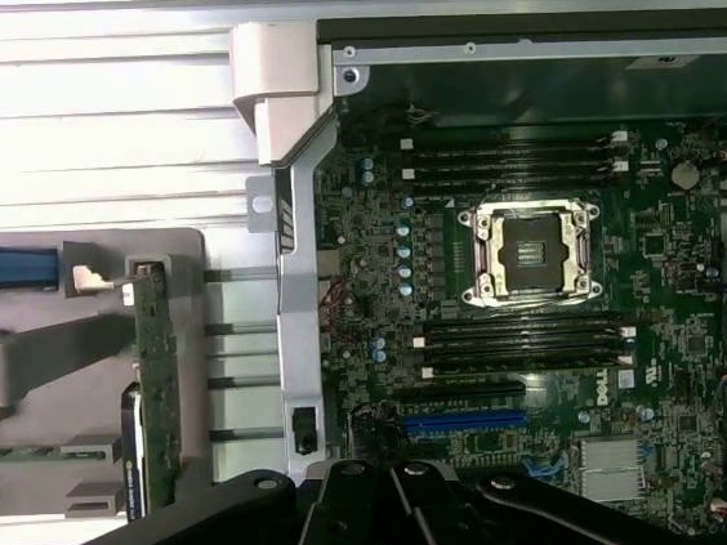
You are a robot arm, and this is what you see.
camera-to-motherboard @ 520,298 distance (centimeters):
36.7
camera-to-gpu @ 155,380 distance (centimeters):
31.0
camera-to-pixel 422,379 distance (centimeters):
36.5
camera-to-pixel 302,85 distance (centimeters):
20.6
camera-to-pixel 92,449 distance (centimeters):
34.4
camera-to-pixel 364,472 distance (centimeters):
10.8
